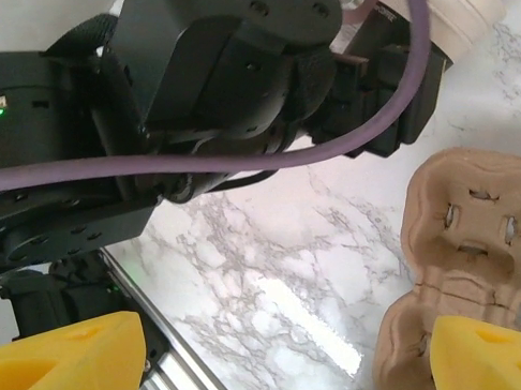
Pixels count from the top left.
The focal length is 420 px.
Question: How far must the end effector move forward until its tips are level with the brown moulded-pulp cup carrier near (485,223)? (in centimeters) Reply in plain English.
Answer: The fingertips would draw even with the brown moulded-pulp cup carrier near (485,223) after a forward move of 22.2 cm.

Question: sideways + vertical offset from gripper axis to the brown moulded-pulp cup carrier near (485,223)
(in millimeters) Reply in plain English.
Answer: To line the gripper up with the brown moulded-pulp cup carrier near (485,223) in its own frame, it should move 158 mm right and 107 mm down.

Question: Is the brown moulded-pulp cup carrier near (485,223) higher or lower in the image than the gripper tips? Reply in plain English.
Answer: The brown moulded-pulp cup carrier near (485,223) is higher in the image.

